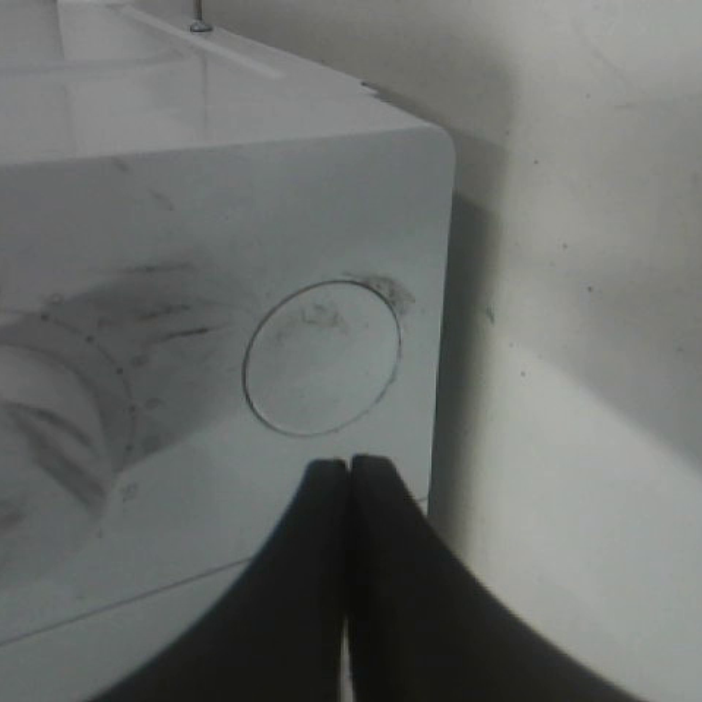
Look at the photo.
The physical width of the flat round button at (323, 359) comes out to four centimetres.
